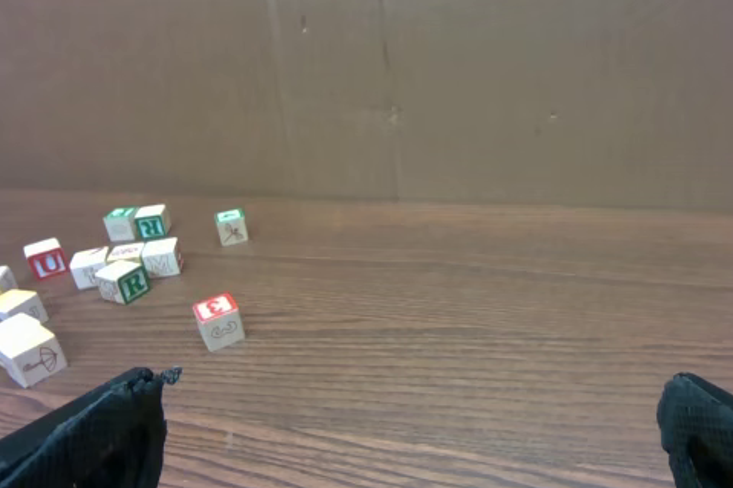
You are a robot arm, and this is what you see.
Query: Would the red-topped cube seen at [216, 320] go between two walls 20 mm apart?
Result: No.
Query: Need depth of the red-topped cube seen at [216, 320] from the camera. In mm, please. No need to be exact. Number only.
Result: 392
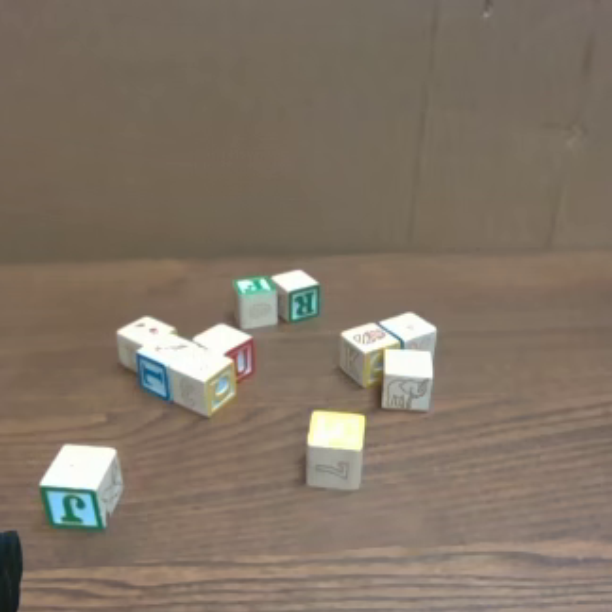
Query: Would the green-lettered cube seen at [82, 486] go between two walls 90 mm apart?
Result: Yes.
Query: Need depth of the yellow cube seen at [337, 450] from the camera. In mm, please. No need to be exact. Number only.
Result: 325
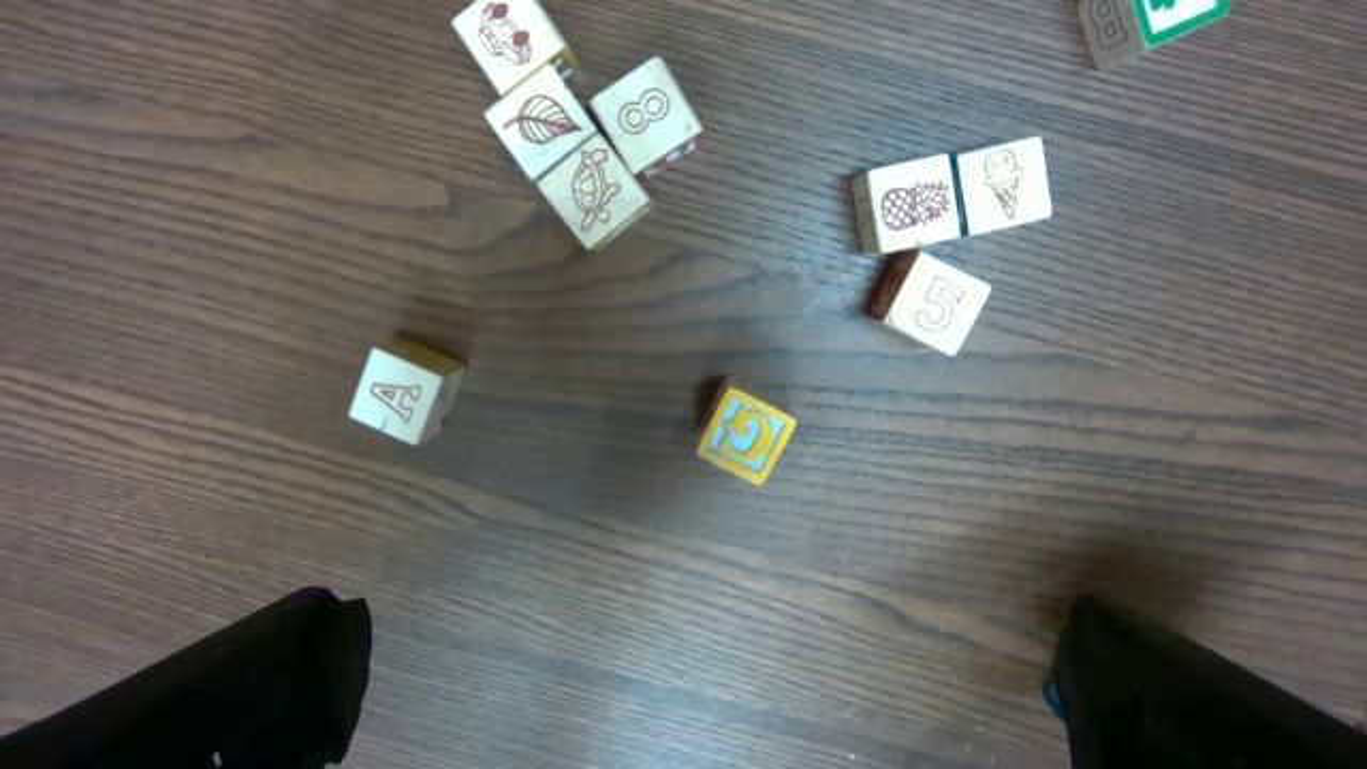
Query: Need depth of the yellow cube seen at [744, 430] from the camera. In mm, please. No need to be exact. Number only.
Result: 265
